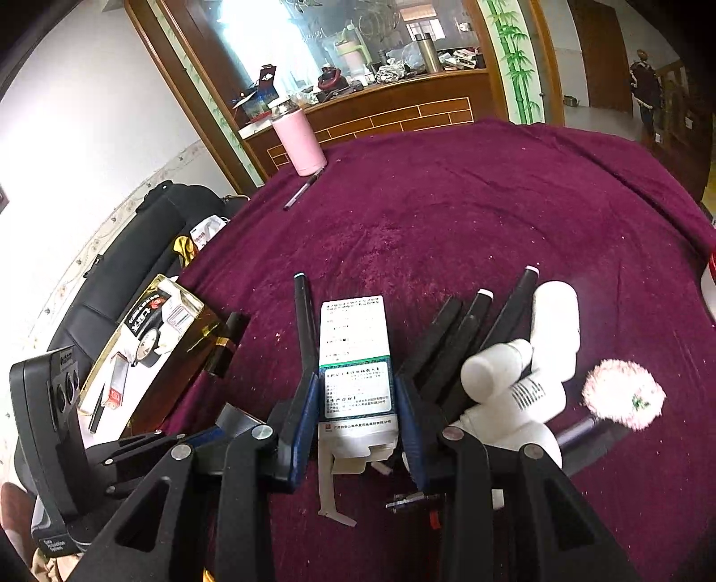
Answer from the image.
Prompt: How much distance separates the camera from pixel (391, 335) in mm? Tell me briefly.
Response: About 213 mm.

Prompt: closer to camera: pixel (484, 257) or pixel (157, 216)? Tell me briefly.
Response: Pixel (484, 257) is closest.

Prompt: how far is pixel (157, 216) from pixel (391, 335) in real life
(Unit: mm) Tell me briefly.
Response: The distance is about 1388 mm.

